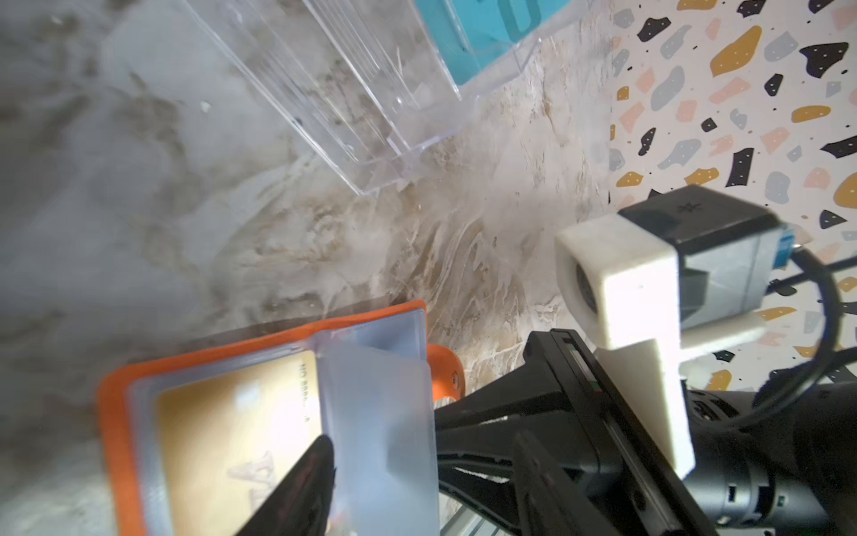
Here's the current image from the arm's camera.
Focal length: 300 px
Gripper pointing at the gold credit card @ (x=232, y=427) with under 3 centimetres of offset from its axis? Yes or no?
no
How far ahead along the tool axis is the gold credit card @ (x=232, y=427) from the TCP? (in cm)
2.0 centimetres
